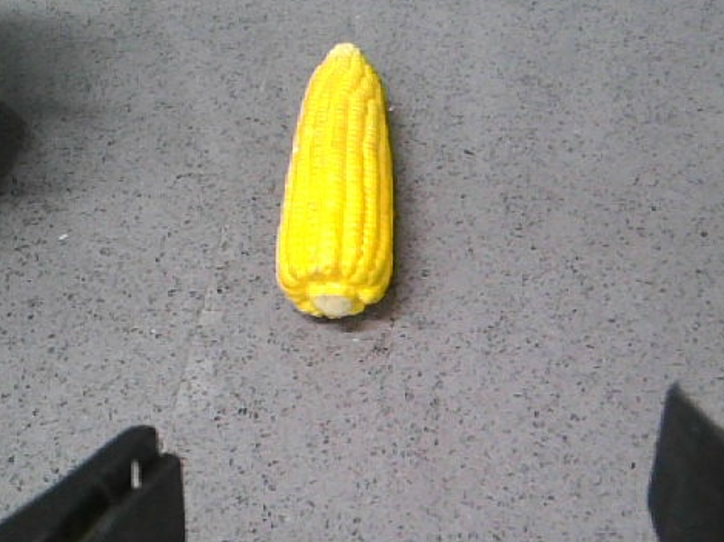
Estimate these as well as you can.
> the yellow corn at pixel 335,227 less than 17 inches from the end effector fingertips
Return a boolean.
True
